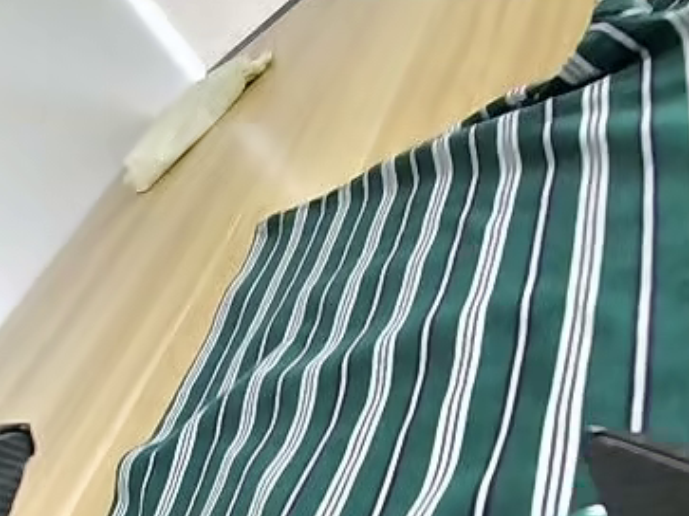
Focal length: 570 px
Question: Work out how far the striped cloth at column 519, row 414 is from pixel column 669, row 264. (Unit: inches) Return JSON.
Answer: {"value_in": 2.4}

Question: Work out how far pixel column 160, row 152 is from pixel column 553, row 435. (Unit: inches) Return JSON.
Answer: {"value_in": 24.6}

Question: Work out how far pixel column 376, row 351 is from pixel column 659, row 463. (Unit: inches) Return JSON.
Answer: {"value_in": 6.2}

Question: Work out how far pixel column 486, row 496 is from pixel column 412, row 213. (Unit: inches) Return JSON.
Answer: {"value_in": 6.4}

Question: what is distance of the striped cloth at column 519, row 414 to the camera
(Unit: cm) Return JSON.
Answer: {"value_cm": 16.9}

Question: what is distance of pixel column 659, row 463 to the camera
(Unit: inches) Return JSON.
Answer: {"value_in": 2.9}

